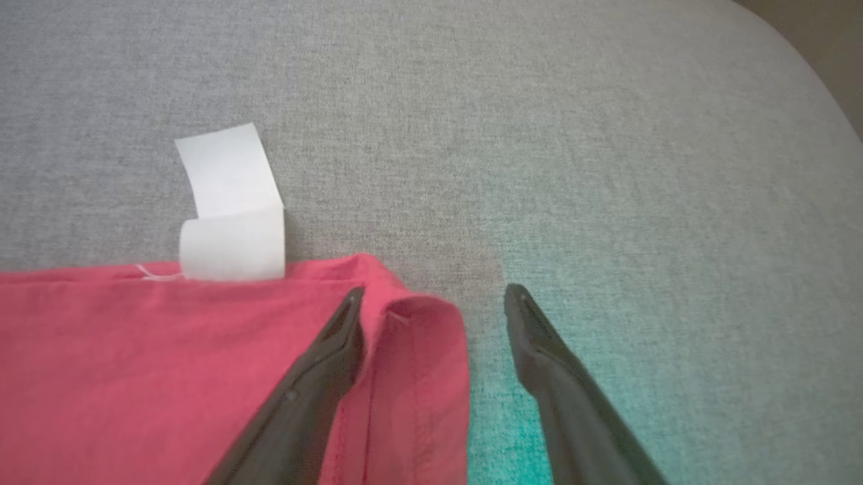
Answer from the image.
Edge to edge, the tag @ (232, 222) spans 0.027 m.
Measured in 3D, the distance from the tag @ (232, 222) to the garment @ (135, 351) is 0.043 m.
